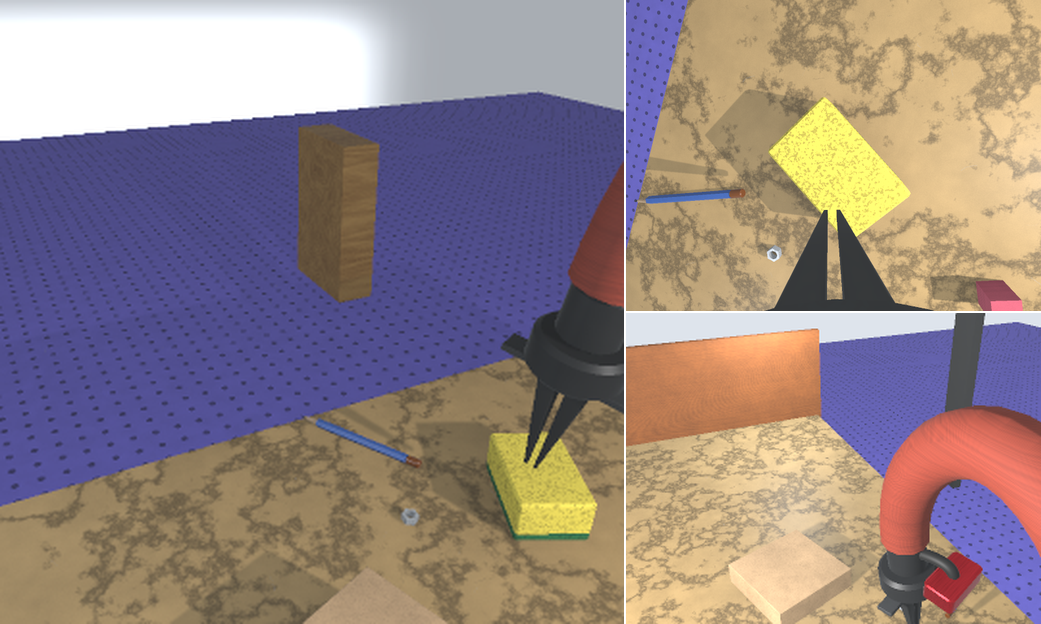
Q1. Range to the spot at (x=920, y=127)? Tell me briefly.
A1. Its depth is about 17.9 centimeters.

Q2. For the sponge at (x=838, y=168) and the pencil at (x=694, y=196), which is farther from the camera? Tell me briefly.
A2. The farther one is the pencil.

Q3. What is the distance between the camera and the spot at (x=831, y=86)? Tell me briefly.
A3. 18.7 centimeters, roughly.

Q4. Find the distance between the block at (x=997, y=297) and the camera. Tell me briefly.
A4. The block at (x=997, y=297) sits about 16.6 centimeters away.

